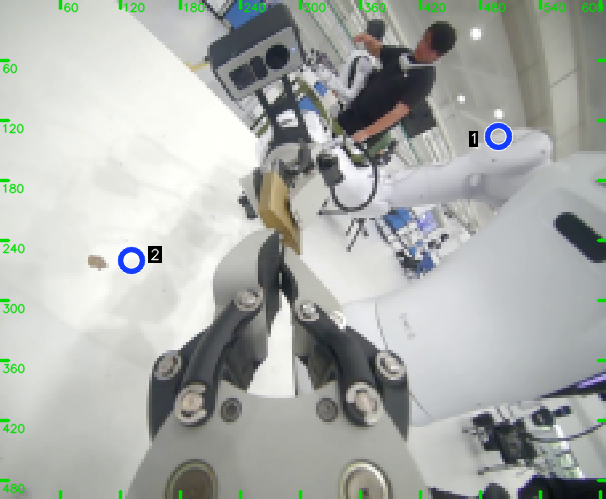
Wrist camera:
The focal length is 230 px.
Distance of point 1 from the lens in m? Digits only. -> 0.403
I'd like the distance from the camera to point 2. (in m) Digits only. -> 0.203
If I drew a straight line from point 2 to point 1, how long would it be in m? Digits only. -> 0.625
